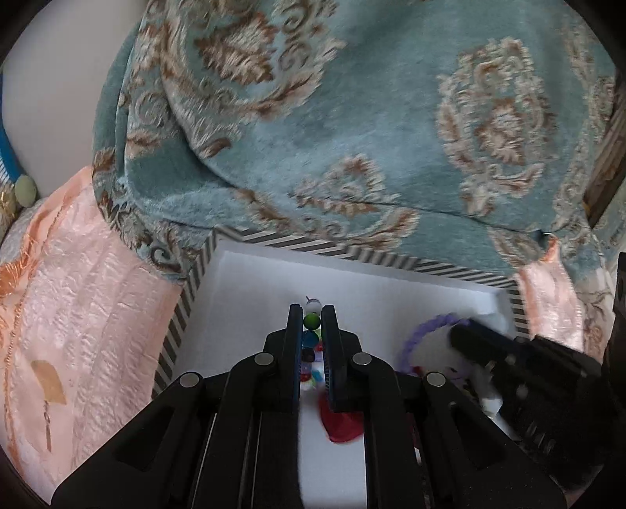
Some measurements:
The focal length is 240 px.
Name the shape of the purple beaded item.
Curved, like a ring or loop
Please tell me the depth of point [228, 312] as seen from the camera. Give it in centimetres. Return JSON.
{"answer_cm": 18.5}
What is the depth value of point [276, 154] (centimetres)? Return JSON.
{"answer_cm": 22.5}
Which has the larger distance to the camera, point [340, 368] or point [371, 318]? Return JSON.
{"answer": "point [371, 318]"}
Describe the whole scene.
A black two-fingered gripper reaches over a white box or tray with a striped rim, which holds colourful beads, a purple beaded item and a red object. Teal fabric with an ornate brown and cream pattern drapes behind it. Shiny peach-pink quilted fabric lies on both sides.
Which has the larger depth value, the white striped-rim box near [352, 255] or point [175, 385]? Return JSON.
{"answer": "white striped-rim box near [352, 255]"}
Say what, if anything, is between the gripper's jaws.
A string of multicoloured beads is visible between the jaws, though it's unclear whether they are gripping it.
